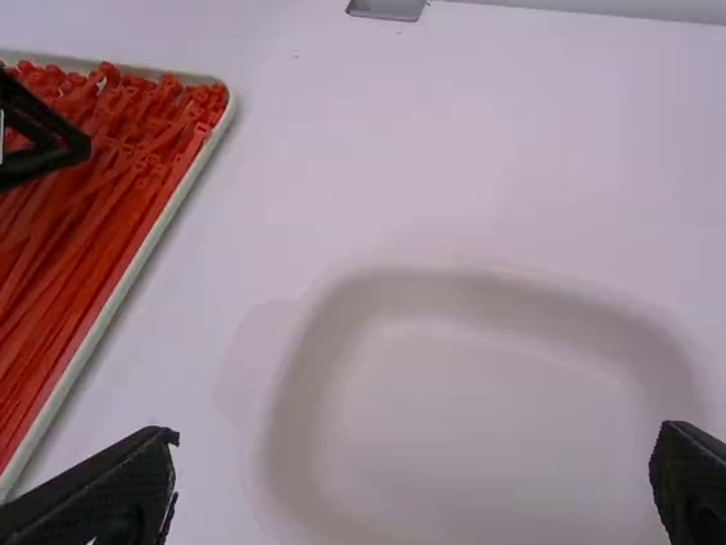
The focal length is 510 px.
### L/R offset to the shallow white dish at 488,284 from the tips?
1.4 inches to the right, approximately.

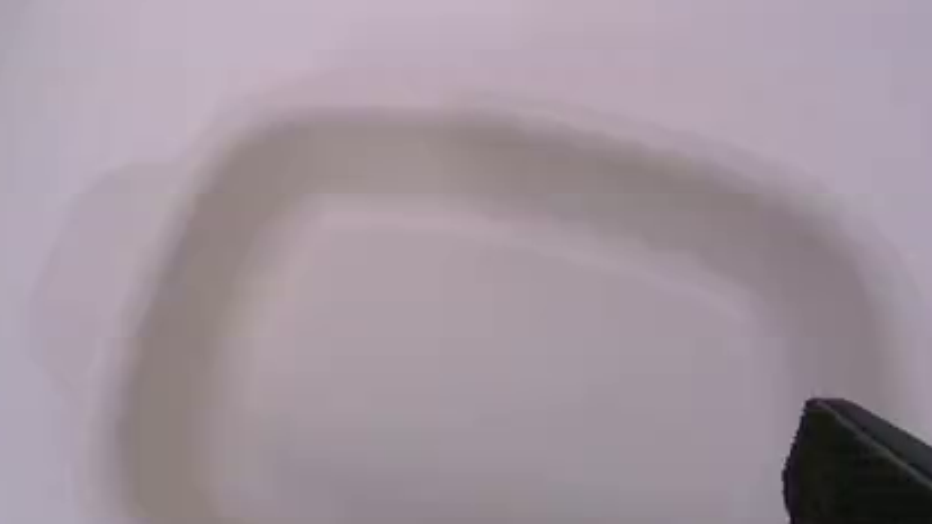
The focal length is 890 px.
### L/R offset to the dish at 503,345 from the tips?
1.4 inches to the right, approximately.

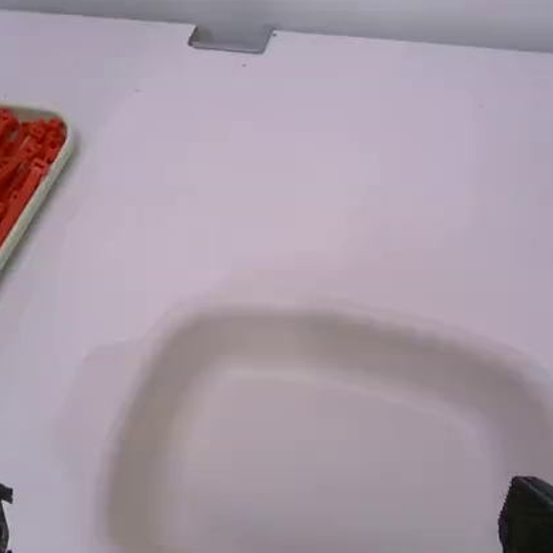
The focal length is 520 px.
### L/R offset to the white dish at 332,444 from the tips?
1.4 inches to the right, approximately.

